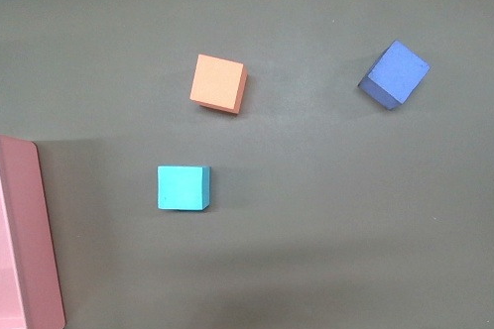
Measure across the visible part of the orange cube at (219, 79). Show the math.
Real span ≈ 6.4 cm
Endpoints: (213, 108), (224, 60)
Span in pixels = √((224 - 213)² + (108 - 60)²) = 49 px
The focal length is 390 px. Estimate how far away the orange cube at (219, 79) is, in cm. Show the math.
Depth = focal length × real span / span in pixels = 390 × 6.4 / 49 = 50.9 cm
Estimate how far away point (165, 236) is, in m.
0.594
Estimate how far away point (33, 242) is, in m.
0.547
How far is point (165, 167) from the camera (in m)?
0.501
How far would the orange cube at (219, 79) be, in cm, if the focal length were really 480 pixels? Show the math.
Depth = focal length × real span / span in pixels = 480 × 6.4 / 49 = 62.7 cm
